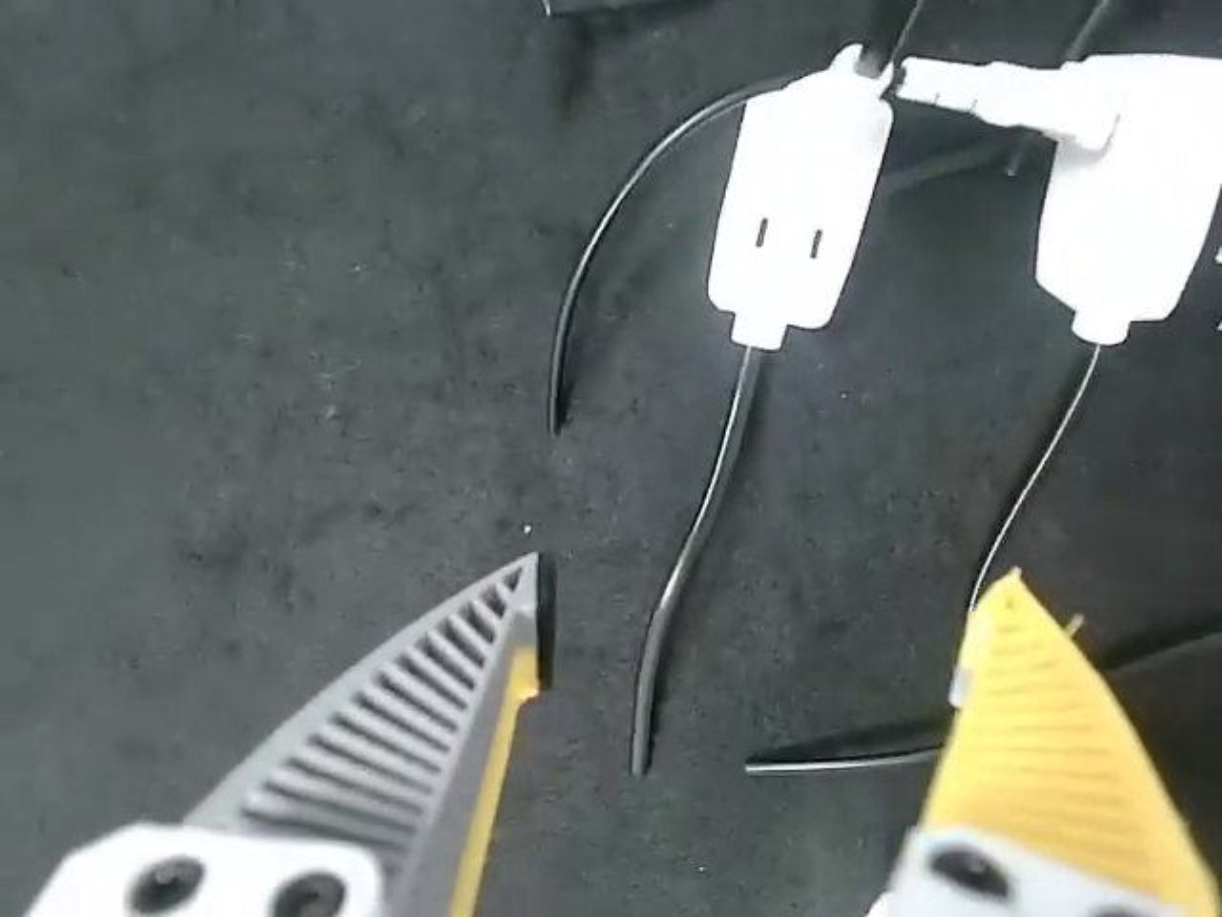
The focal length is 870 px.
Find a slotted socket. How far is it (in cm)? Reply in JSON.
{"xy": [793, 191], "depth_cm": 18.5}
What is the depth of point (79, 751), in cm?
27.8
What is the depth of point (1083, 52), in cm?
19.1
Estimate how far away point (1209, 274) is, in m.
0.201
